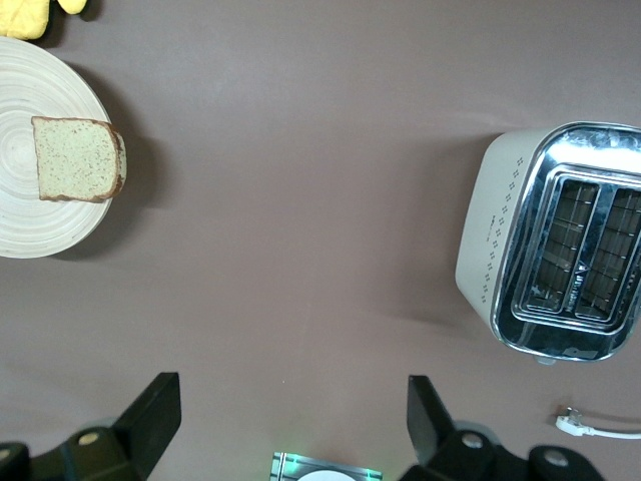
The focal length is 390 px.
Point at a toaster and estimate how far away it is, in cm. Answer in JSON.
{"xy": [500, 242], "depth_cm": 42.9}
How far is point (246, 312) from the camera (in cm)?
63.1
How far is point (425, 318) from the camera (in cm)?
61.1
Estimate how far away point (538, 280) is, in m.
0.422
